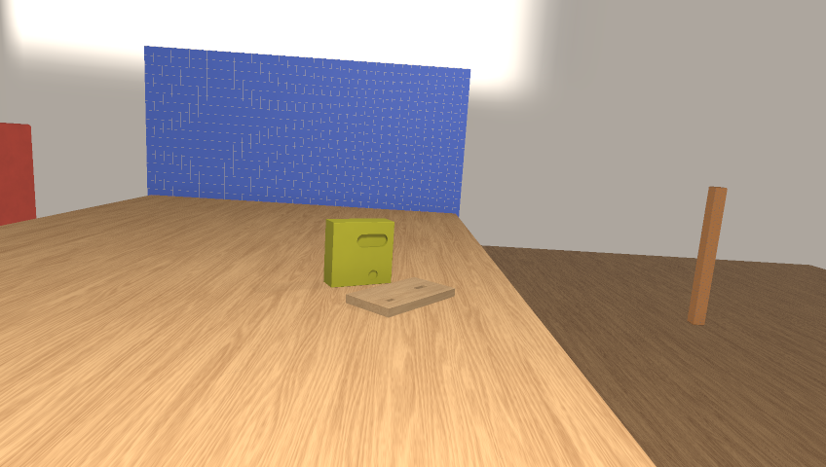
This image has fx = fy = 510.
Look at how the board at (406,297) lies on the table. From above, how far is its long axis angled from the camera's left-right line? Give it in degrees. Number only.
51

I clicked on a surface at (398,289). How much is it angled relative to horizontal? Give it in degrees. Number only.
0

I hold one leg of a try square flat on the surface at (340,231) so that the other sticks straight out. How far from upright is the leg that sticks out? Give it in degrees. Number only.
90

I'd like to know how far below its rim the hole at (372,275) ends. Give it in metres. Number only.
0.003

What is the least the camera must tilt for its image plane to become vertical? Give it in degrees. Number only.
10

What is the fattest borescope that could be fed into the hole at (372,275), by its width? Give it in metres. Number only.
0.015

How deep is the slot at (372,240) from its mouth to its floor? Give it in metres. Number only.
0.006

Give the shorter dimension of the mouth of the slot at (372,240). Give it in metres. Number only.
0.020

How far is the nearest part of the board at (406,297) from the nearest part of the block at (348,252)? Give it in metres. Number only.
0.027

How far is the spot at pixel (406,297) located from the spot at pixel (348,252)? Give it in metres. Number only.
0.121

